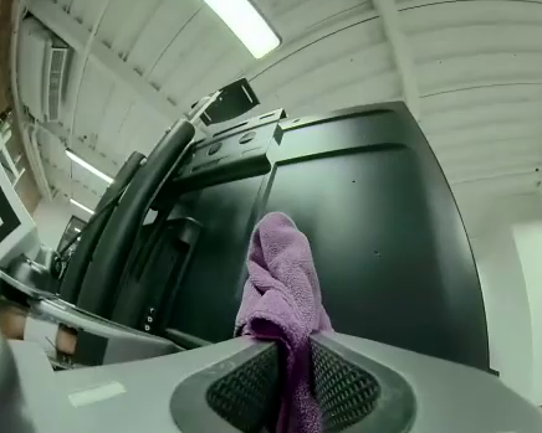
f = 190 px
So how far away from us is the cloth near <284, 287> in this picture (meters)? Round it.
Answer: 0.11
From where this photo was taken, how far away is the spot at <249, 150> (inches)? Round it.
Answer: 10
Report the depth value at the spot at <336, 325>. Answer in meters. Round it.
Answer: 0.14
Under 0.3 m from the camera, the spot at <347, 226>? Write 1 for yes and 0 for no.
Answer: 1
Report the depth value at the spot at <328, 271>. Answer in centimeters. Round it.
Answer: 19
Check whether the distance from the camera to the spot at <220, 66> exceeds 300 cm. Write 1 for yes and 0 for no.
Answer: 0
